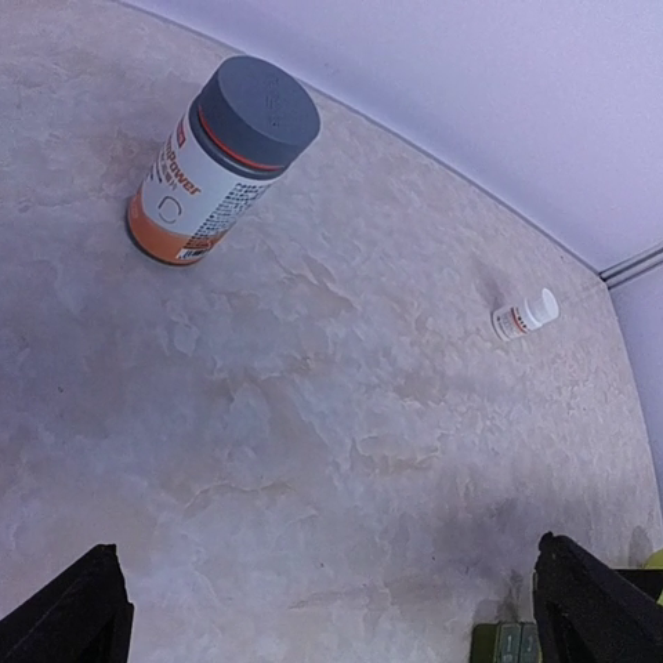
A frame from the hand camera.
Prompt: Reading across the image the way English is read, which one comes earlier, the small white bottle @ x=511, y=321 or the round grey cap @ x=260, y=116?
Response: the round grey cap

Prompt: Suppose someone mistakenly exchanged the positions of the small white bottle @ x=511, y=321 and the round grey cap @ x=260, y=116. Would the round grey cap @ x=260, y=116 end up on the right or left of the small white bottle @ x=511, y=321 from this camera's view?
Response: right

